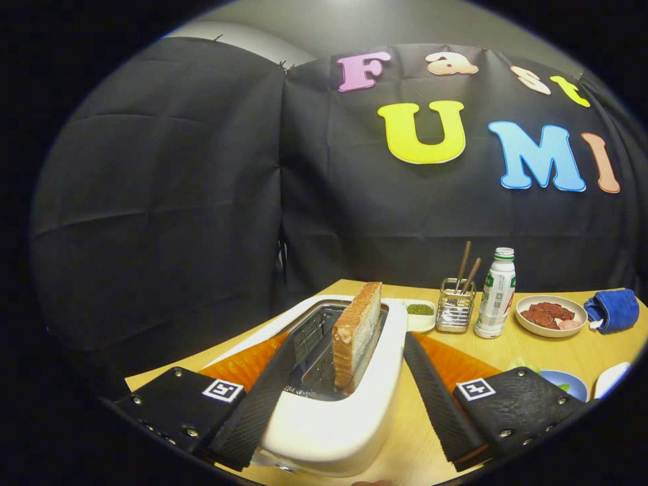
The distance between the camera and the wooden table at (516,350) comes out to 0.235 m.
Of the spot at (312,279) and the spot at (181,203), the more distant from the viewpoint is the spot at (312,279).
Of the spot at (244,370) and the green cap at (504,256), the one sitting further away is the green cap at (504,256).
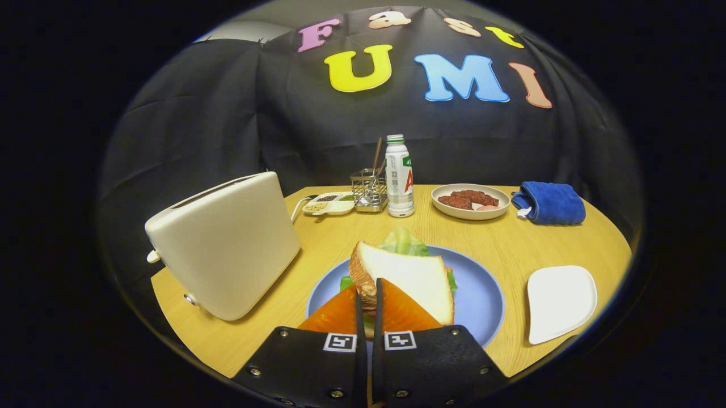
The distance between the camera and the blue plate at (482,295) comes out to 0.165 m.
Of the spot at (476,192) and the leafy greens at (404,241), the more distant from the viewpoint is the spot at (476,192).
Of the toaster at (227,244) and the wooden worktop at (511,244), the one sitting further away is the wooden worktop.
